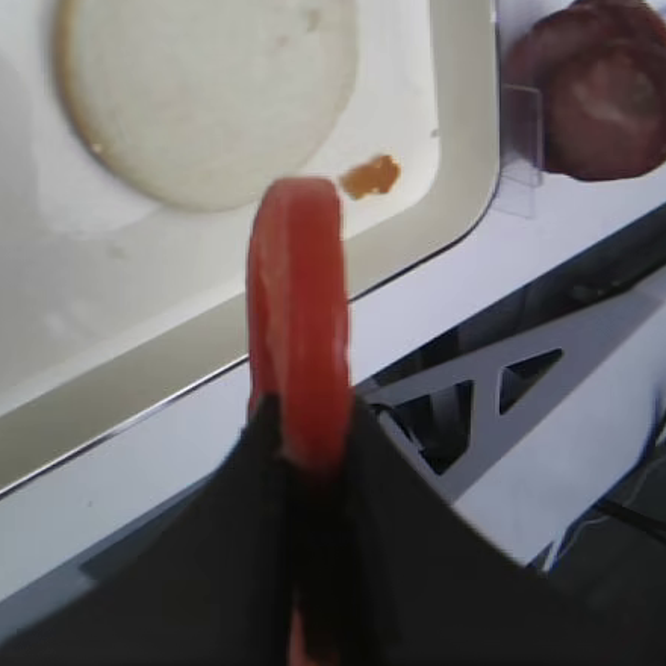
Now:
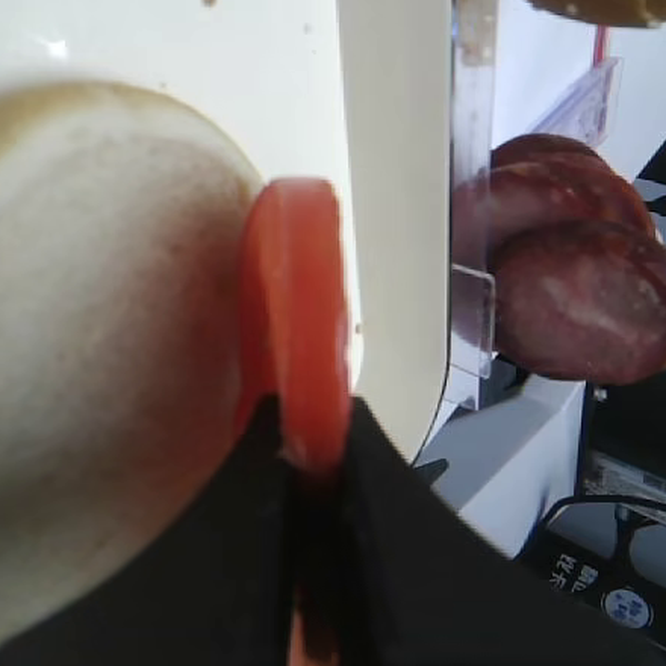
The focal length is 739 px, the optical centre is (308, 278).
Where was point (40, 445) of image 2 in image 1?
[180, 63]
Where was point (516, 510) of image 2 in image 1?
[628, 406]
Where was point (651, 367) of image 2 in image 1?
[652, 155]
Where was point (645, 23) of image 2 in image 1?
out of view
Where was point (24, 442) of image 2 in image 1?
[172, 56]
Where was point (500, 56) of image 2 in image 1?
out of view
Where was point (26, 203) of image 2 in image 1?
out of view
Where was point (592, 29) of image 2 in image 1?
out of view
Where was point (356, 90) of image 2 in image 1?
out of view
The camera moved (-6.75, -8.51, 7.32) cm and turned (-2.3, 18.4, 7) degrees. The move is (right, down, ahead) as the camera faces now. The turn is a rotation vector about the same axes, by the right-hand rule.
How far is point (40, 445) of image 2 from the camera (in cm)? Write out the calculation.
Same point in image 1: (180, 63)
Lens distortion: small
With the camera's turn undone = (180, 63) rotated by (2.3, -18.4, -7) degrees = (-125, 36)
Shift in y = 36 - 445 = -409 px
Pixels from centre = 36 - 278 = -242 px
Depth = (focal length × move down - pixels from centre × move ahead) / shift = (739 × (-8.51) - (-242) × 7.32) / (-409) = (-6288.89 - (-1771.44)) / (-409) = -4517.45 / (-409) = 11.0 cm
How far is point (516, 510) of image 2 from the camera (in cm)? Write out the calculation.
Same point in image 1: (628, 406)
Lens distortion: small
With the camera's turn undone = (628, 406) rotated by (2.3, -18.4, -7) degrees = (382, 344)
Shift in y = 344 - 510 = -166 px
Pixels from centre = 344 - 278 = 66 px
Depth = (focal length × move down - pixels from centre × move ahead) / shift = (739 × (-8.51) - 66 × 7.32) / (-166) = (-6288.89 - 483.12) / (-166) = -6772.01 / (-166) = 40.8 cm
